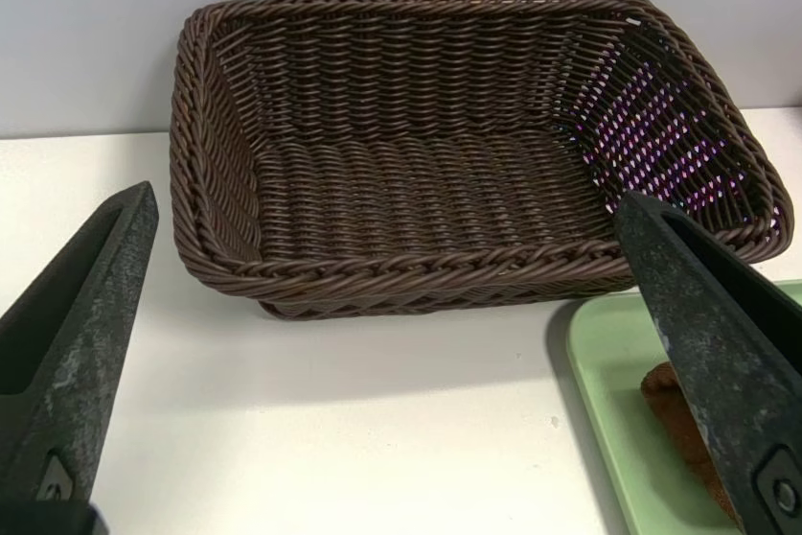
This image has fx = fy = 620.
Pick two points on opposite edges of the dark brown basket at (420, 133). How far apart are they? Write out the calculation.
True span ≈ 29.6 cm
Edge pixels: (171, 162), (751, 135)
Span in the image = √((751 - 171)² + (162 - 135)²) = 581 px
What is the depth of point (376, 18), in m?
0.371
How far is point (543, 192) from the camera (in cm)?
41.0
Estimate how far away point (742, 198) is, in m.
0.309
